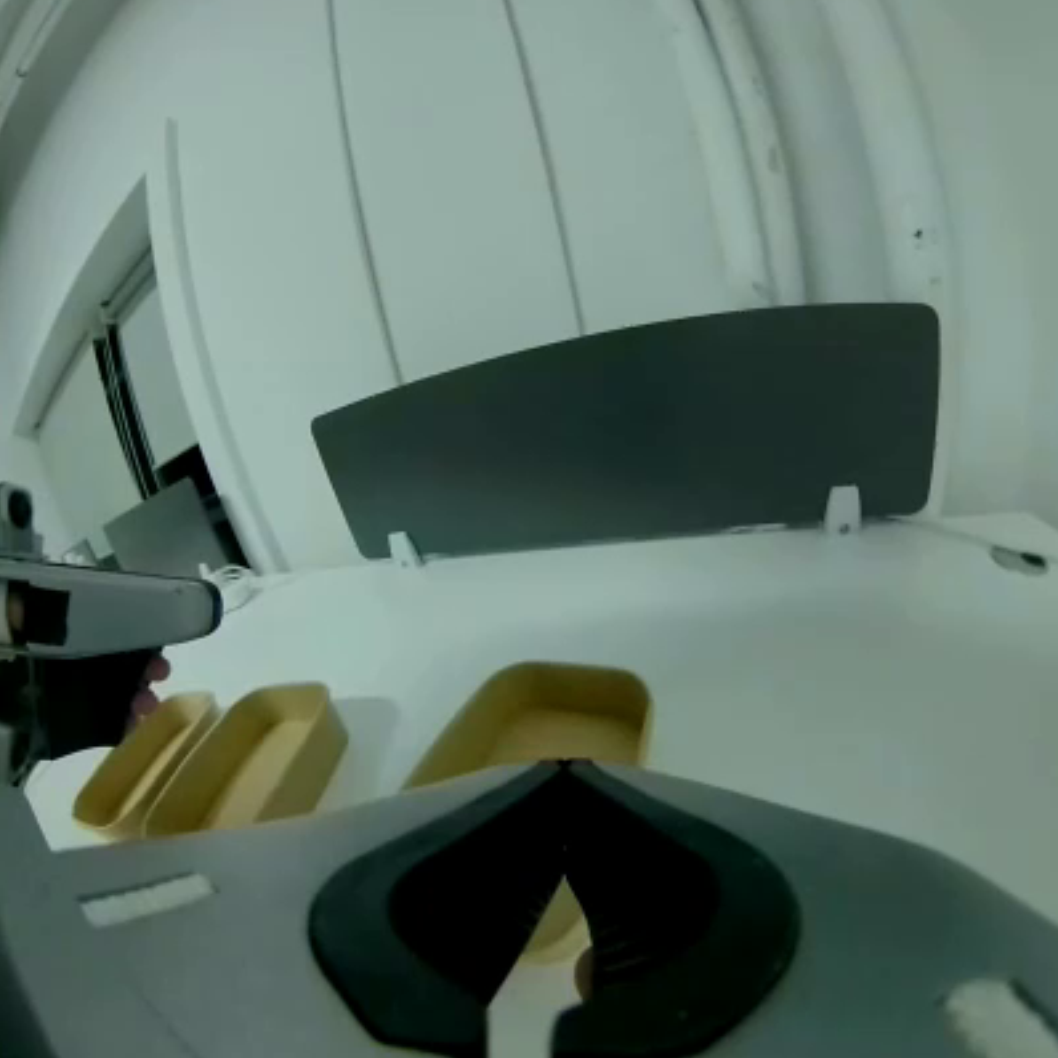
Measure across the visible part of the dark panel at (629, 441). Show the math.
Physical span ≈ 24.7 cm
Edge pixels: (622, 327), (636, 542)
Span in pixels = sqrt((636 - 622)^2 + (542 - 327)^2) = 215 px
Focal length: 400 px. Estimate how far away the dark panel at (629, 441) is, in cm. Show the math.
Depth = focal length * physical span / span in pixels = 400 * 24.7 / 215 = 46.0 cm
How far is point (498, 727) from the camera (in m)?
0.26
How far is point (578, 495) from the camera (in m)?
0.48
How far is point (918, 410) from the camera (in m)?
0.33
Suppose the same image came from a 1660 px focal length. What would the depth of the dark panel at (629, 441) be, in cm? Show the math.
Depth = focal length * physical span / span in pixels = 1660 * 24.7 / 215 = 190.7 cm
